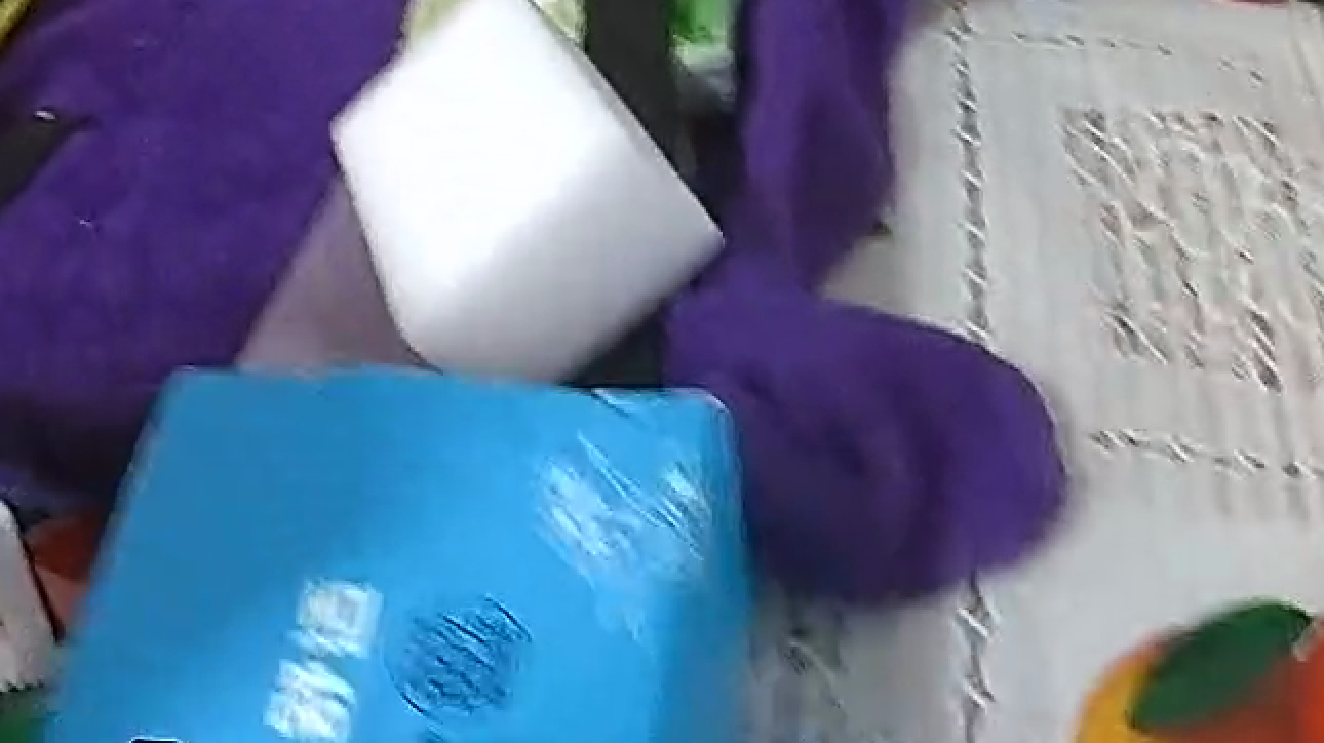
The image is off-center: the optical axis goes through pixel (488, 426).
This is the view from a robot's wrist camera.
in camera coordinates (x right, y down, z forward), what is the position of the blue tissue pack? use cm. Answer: (-1.0, 2.3, 15.4)
